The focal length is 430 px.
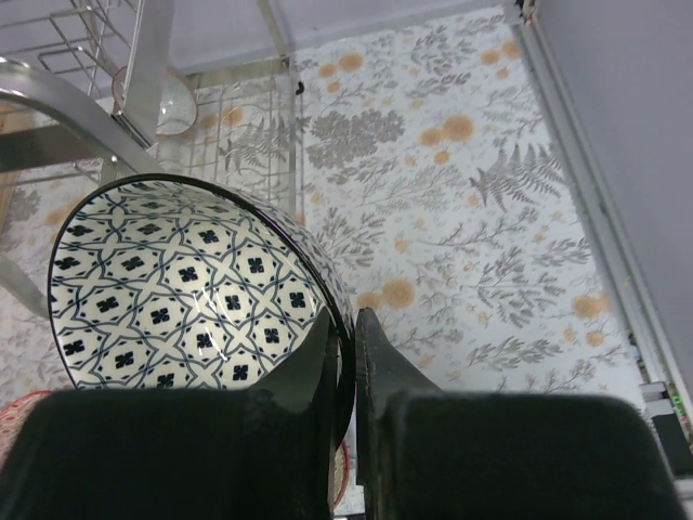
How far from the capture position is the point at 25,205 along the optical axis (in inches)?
27.55

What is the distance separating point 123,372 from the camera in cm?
16.6

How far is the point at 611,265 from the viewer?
1.700 ft

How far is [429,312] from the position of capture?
0.53 meters

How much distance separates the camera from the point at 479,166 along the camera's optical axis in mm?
592

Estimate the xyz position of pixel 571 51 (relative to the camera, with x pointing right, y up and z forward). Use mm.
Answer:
(310, 300, 588)

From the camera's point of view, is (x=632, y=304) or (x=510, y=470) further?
(x=632, y=304)

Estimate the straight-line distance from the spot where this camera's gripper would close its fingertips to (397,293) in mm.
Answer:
401

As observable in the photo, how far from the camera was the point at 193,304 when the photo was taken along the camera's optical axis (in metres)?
0.18

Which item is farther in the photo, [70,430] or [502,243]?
[502,243]

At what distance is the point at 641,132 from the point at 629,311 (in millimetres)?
207

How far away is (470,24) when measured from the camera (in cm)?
68.6

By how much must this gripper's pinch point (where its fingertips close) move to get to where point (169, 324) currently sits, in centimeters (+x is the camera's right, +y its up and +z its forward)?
(-7.5, -0.6, 2.8)

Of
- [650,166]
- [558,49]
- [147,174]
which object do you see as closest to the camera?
[147,174]

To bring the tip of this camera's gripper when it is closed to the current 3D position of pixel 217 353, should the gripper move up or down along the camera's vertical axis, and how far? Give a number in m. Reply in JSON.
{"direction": "down", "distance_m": 0.019}

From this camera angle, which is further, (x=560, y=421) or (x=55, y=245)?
(x=55, y=245)

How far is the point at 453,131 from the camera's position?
0.62 metres

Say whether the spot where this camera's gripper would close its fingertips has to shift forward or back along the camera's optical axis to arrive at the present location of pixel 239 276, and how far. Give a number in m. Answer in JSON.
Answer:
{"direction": "forward", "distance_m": 0.026}

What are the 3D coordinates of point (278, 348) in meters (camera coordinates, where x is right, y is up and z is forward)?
(-0.030, -0.035, 0.177)

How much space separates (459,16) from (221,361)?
725 millimetres

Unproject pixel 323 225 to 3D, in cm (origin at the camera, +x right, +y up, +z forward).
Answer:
(-3.8, 5.5, 59.7)

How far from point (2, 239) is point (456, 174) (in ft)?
2.38

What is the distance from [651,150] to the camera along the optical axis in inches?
18.47

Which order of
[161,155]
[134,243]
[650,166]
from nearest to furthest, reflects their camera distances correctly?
[134,243] < [650,166] < [161,155]

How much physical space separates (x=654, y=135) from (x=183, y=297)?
51.6cm

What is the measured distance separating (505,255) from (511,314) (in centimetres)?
7.8

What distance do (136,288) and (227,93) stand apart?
634mm
